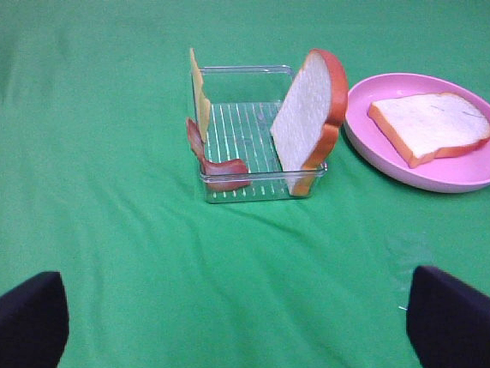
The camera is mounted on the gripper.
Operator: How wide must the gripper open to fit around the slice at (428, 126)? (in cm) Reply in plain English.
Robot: The span of the slice at (428, 126) from edge to edge is 12.9 centimeters.
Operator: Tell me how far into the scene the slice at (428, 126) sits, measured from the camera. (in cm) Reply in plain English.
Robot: Looking through the camera, the slice at (428, 126) is about 52.3 centimeters away.
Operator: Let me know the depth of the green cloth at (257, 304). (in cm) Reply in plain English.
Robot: In camera coordinates, the green cloth at (257, 304) has a depth of 38.9 centimeters.
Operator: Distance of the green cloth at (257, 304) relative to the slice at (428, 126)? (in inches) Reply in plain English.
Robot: The estimated distance from the green cloth at (257, 304) to the slice at (428, 126) is 12.3 inches.
